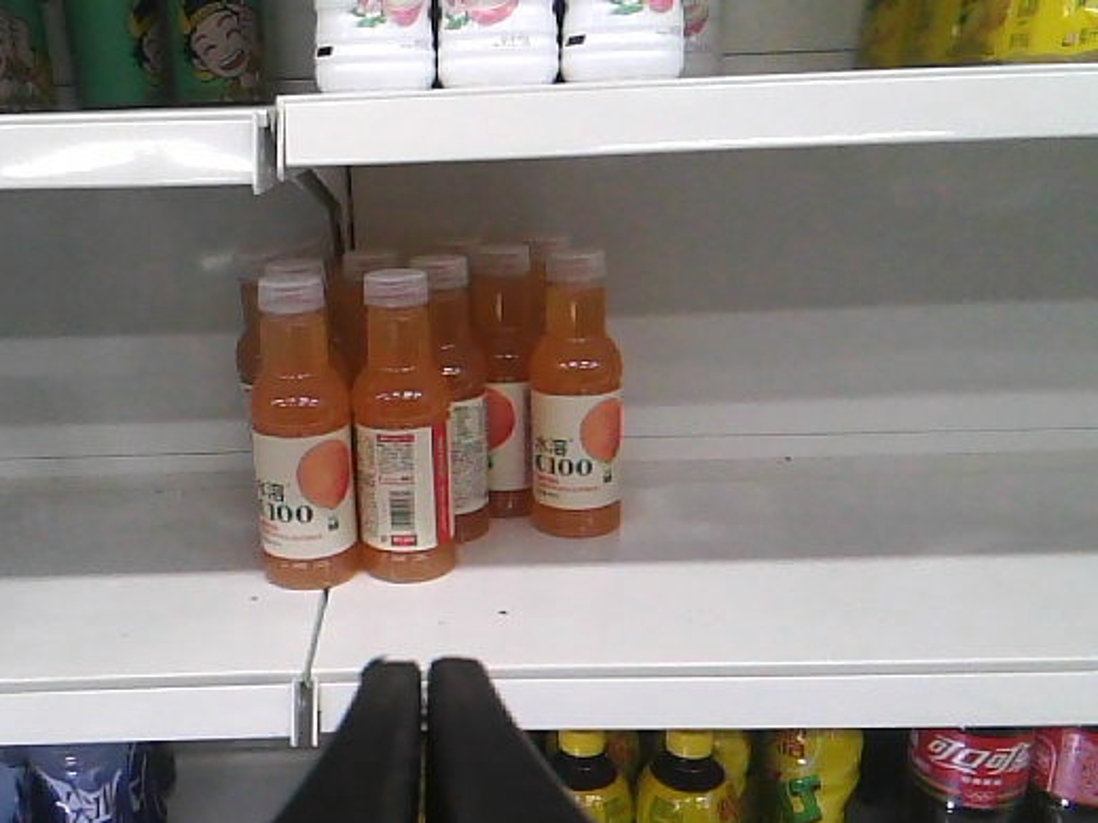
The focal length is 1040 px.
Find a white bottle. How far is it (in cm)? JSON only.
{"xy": [375, 43], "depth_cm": 53.6}
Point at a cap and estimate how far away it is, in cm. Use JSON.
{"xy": [570, 265], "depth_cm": 69.0}
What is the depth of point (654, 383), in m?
0.868
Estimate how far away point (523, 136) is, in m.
0.464
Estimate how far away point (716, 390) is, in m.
0.865
